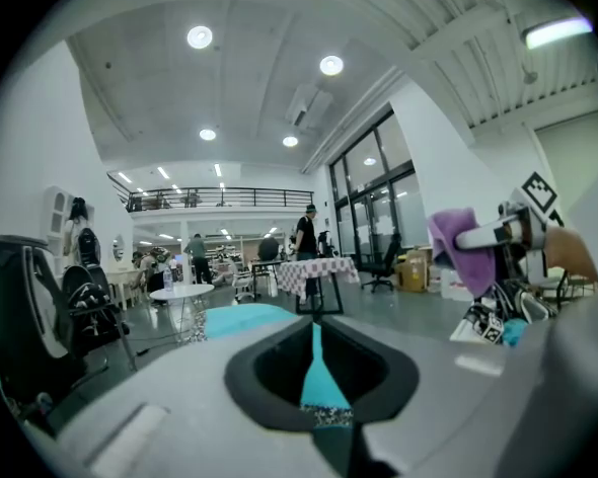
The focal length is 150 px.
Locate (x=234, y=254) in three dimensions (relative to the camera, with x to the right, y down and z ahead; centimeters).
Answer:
(-247.8, 59.7, 567.6)

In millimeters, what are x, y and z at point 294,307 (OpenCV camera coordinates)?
(-85, 1119, 2370)

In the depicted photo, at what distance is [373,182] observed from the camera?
13.461ft

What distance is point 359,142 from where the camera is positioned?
4.526 metres

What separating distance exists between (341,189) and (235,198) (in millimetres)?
4191

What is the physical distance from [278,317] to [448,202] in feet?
10.956

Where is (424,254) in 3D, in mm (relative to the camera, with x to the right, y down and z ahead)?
(2253, 282, 2243)

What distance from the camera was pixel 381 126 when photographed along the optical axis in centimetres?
361.7

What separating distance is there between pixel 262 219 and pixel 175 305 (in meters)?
4.137

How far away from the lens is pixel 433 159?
2.172 meters

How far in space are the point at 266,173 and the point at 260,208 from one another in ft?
5.821

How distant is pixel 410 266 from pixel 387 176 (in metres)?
2.651

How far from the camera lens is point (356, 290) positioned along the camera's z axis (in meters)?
2.945

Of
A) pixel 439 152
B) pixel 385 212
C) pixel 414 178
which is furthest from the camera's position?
pixel 385 212

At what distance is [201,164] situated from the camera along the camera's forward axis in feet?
19.142

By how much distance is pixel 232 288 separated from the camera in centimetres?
407.7

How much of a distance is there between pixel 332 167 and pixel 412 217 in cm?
401.5

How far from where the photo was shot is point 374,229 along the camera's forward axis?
4.337 metres

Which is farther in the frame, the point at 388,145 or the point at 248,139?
the point at 248,139

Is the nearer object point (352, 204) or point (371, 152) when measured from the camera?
point (371, 152)

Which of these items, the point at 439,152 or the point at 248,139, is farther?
the point at 248,139

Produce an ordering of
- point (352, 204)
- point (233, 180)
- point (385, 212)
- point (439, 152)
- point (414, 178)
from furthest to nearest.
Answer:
point (233, 180) → point (352, 204) → point (385, 212) → point (414, 178) → point (439, 152)

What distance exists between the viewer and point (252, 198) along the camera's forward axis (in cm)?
609.2
